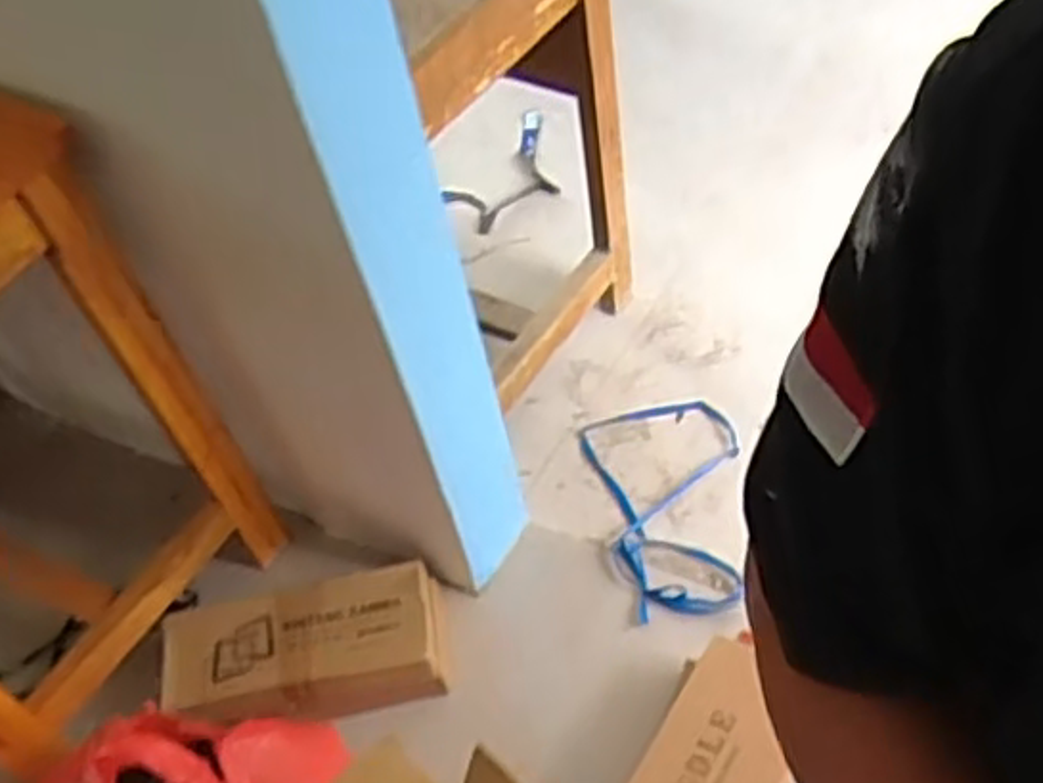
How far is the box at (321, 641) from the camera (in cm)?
146.5
